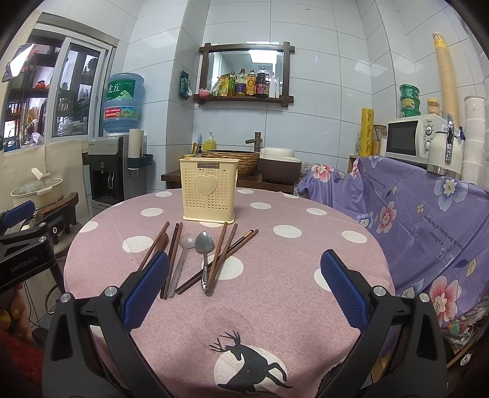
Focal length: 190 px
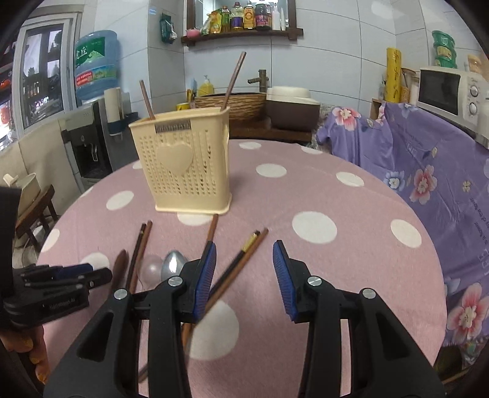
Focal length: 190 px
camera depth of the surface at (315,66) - 35.3 in
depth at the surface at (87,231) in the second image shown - 10.0 in
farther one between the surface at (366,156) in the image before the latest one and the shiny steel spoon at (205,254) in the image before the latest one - the surface at (366,156) in the image before the latest one
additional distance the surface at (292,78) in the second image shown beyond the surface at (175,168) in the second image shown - 28.4 in
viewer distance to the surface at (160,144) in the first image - 43.2 in
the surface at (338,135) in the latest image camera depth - 26.3 in
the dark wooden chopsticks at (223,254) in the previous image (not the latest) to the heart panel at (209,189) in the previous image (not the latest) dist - 7.0 in
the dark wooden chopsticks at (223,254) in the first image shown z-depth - 12.5 in
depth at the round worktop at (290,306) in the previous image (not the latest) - 8.3 in
